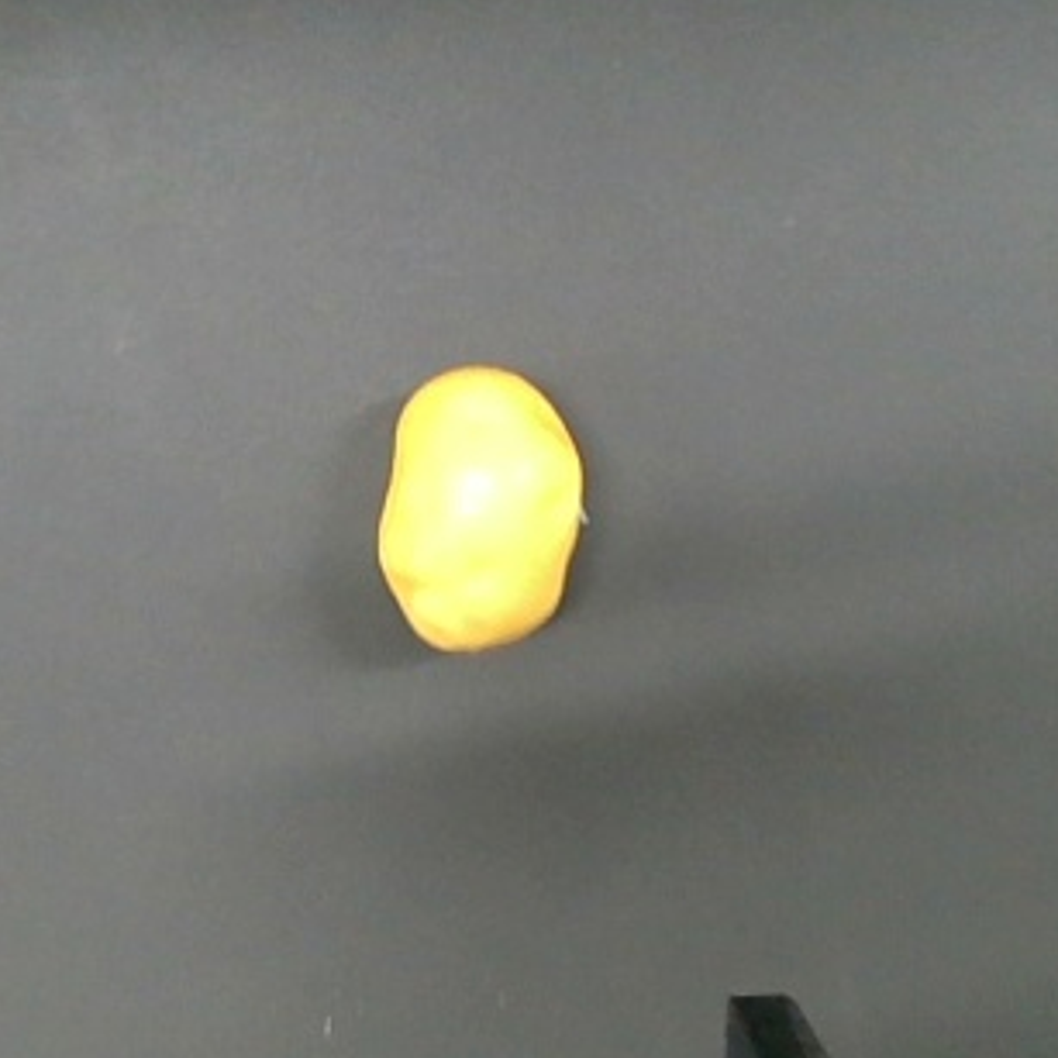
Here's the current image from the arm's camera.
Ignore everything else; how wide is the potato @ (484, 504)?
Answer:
~6.6 centimeters
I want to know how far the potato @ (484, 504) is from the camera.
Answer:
~42.7 centimeters
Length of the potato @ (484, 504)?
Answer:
~9.6 centimeters
